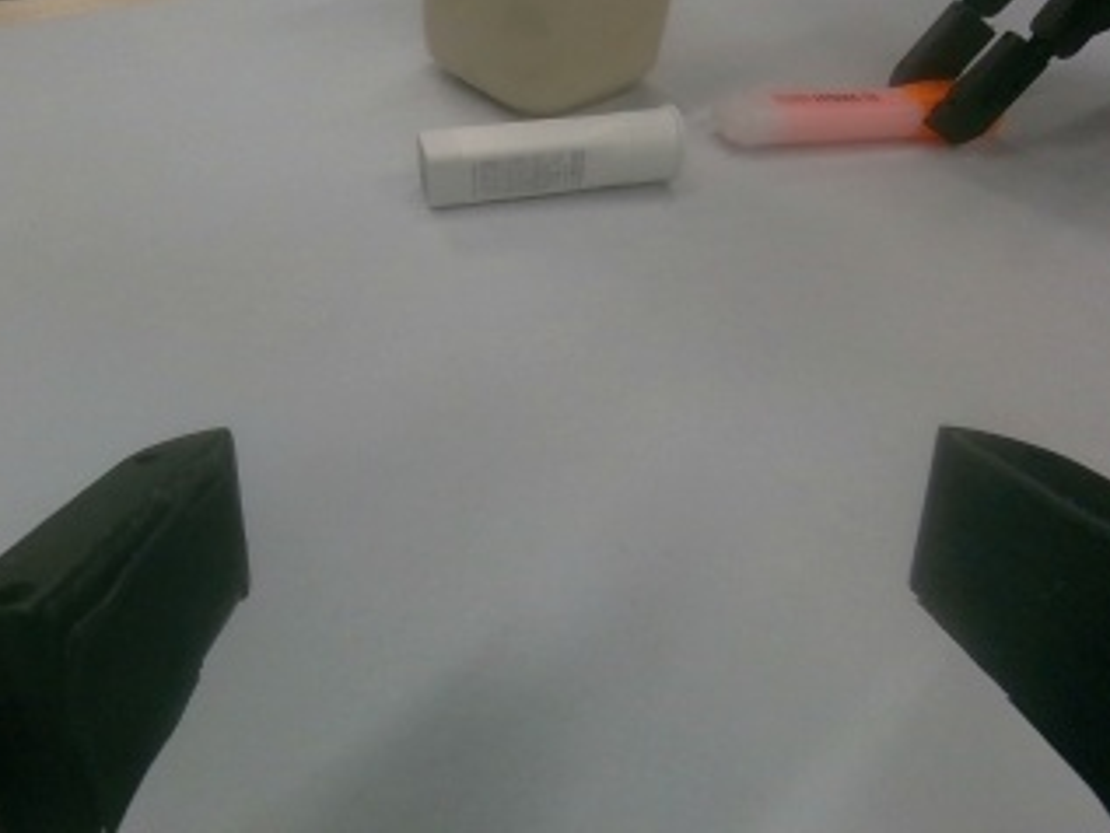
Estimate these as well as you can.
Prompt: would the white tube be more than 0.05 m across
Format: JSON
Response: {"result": false}

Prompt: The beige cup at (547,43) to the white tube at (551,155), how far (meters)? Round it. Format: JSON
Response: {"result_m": 0.06}

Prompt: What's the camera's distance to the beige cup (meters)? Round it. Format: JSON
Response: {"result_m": 0.27}

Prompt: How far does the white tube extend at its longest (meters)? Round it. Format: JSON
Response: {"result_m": 0.09}

